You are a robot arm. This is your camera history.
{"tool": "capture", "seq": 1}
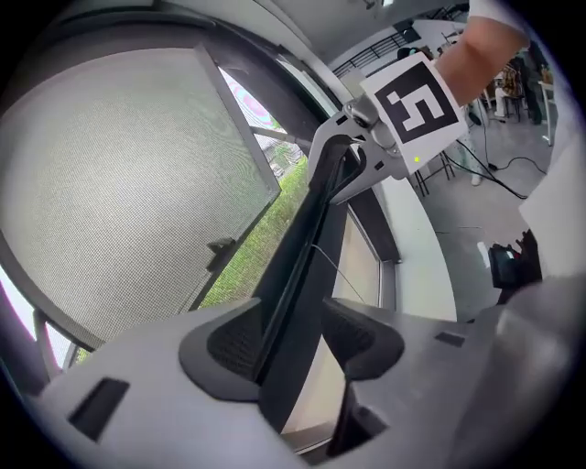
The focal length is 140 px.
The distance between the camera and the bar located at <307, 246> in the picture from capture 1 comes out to 17.2 cm.
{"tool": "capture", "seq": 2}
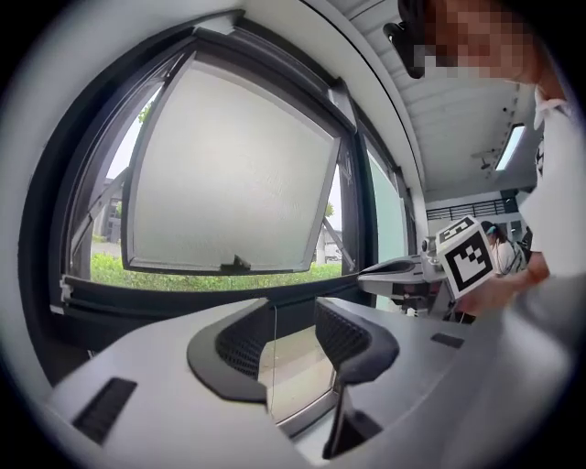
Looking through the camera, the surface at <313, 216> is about 73.3 cm away.
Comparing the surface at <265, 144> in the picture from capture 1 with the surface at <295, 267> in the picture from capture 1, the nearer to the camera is the surface at <295, 267> in the picture from capture 1.
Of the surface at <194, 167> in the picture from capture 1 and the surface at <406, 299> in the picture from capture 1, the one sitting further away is the surface at <406, 299> in the picture from capture 1.
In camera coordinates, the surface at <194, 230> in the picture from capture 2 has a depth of 42.5 cm.
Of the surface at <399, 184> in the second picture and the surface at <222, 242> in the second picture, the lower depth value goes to the surface at <222, 242> in the second picture.
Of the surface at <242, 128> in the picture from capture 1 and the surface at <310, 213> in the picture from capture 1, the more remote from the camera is the surface at <242, 128> in the picture from capture 1.
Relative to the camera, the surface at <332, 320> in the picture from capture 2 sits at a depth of 8.9 cm.
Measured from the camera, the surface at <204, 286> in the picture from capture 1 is 32.6 cm away.
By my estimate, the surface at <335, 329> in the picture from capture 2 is 8.5 cm from the camera.
